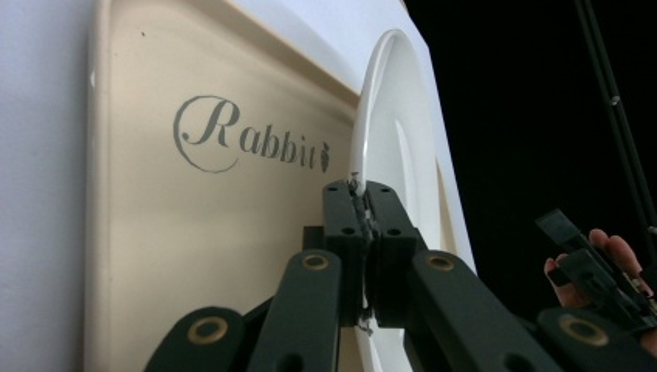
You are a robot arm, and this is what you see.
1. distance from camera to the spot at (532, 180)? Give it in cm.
110.5 cm
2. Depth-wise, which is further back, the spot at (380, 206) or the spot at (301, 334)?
The spot at (380, 206)
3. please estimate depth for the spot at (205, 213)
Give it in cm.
11.9 cm
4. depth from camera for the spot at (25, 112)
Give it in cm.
8.0 cm
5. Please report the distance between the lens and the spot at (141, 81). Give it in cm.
10.6 cm
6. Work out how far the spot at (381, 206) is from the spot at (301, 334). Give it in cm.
5.8 cm
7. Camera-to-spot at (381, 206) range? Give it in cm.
10.3 cm
